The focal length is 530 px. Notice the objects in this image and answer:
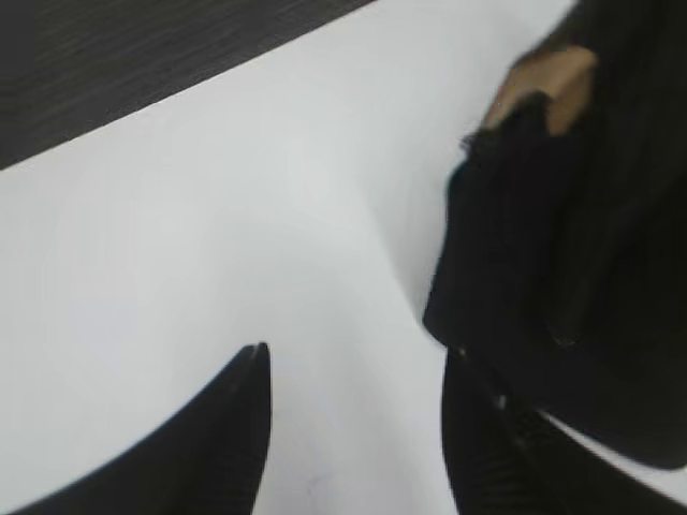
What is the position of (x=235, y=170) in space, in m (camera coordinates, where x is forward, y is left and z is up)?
(0.432, 0.091, 0.059)

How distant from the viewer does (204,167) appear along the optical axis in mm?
439

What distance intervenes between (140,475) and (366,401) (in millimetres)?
275

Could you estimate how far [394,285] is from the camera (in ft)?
1.187

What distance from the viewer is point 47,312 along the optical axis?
408 mm

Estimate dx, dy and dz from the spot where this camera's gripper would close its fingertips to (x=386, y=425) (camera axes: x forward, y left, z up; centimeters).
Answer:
(20.3, -2.3, -8.0)

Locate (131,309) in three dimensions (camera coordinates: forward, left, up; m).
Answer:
(0.395, 0.160, -0.050)

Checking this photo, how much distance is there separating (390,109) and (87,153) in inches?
10.63

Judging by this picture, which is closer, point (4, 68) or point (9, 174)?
point (4, 68)

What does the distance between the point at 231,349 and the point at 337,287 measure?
85 millimetres

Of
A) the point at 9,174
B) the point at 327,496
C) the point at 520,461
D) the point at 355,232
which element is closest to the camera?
the point at 520,461

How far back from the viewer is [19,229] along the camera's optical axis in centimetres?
45.0

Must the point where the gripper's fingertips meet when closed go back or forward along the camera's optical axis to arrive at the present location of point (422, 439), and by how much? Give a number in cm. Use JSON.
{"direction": "forward", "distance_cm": 19.5}

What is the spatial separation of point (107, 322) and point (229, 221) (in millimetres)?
116

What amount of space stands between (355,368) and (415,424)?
2.00 inches

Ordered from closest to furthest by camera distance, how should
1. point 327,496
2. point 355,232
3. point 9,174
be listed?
point 327,496 → point 355,232 → point 9,174

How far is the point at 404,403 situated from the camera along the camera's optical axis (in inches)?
12.86

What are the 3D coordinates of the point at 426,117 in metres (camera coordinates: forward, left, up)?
(0.431, -0.066, 0.102)

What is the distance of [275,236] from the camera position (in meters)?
0.398

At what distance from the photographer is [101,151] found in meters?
0.468

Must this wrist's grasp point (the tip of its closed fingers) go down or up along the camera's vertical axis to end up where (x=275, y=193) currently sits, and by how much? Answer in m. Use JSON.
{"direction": "up", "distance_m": 0.071}

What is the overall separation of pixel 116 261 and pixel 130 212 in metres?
0.043

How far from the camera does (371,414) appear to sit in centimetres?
32.8

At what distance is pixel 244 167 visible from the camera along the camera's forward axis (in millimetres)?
432

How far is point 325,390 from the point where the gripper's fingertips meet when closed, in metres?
0.230

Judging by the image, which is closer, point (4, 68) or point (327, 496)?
point (327, 496)

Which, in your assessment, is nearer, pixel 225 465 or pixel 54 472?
pixel 225 465
